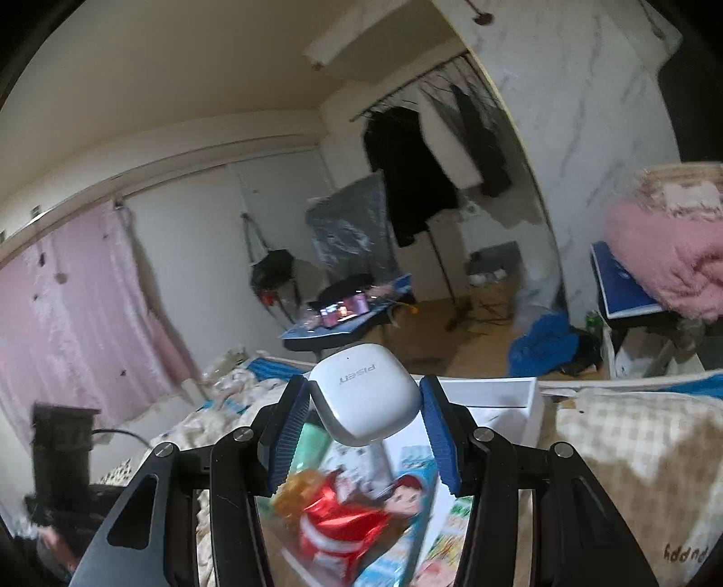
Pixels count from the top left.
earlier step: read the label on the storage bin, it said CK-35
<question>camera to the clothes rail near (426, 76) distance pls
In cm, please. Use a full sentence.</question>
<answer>The picture puts the clothes rail near (426, 76) at a depth of 108.0 centimeters.</answer>
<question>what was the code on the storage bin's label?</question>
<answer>CK-35</answer>
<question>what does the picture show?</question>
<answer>a gripper holding a small white case over a box of colourful packets in a messy room.</answer>
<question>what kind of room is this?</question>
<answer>a cluttered bedroom</answer>
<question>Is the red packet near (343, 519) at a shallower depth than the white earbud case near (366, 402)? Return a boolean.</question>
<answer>false</answer>
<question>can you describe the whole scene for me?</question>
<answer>a gripper with two blue-padded fingers is holding a small rounded white case above an open white box with a shiny red packet and other colourful packaging in it. the box sits on a bed with a checked cover, and behind it there are pink curtains, clothes hanging from a rail and a small table with a lit screen on it. a fluffy pink blanket is piled up on the right.</answer>
